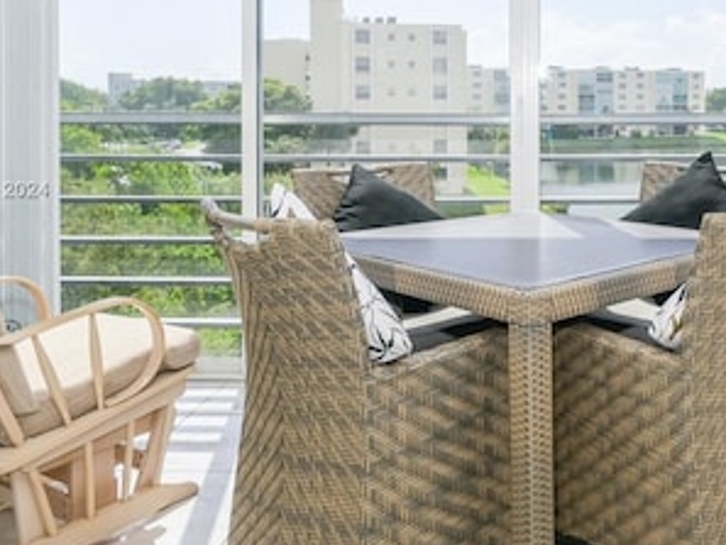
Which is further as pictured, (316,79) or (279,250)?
(316,79)

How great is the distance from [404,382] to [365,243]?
86 cm

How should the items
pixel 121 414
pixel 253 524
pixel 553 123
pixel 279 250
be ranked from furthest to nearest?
pixel 553 123 → pixel 121 414 → pixel 253 524 → pixel 279 250

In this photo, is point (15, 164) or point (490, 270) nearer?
point (490, 270)

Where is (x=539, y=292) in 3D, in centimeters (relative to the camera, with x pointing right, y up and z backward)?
(34, -4, -165)

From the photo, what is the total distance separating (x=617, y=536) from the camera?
1840 millimetres

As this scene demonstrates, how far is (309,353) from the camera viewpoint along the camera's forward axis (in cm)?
167

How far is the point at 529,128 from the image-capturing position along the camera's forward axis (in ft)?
12.0

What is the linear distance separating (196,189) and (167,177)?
0.68 feet

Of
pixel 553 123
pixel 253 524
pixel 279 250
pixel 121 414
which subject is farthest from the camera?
pixel 553 123

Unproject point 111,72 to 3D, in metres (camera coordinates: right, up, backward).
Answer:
(-1.33, 1.10, -4.92)

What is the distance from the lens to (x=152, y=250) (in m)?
6.10

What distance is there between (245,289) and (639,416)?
0.83 metres

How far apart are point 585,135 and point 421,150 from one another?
833 millimetres

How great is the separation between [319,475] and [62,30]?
2.94 metres

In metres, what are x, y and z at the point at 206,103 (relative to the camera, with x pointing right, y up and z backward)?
(-0.87, 0.97, -5.09)

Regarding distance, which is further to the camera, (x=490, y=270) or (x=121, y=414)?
(x=121, y=414)

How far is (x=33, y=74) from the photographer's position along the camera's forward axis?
3.91m

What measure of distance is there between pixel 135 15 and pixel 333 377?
419 centimetres

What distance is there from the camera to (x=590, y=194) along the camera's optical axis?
4138mm

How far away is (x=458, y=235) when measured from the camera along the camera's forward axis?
8.39 feet

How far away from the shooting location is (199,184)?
17.2 feet

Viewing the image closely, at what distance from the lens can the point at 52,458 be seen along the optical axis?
90.3 inches
